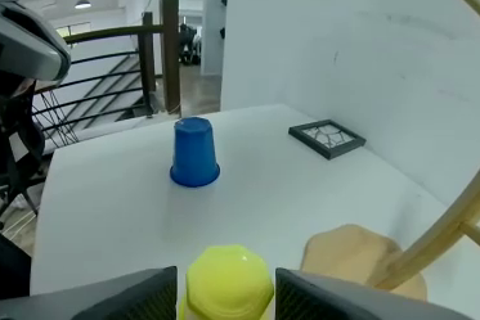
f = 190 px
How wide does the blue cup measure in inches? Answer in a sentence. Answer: I'd estimate 2 in.
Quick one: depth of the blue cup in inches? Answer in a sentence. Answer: Its depth is about 10 in.
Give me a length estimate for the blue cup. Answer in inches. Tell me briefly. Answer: Probably 4 in.
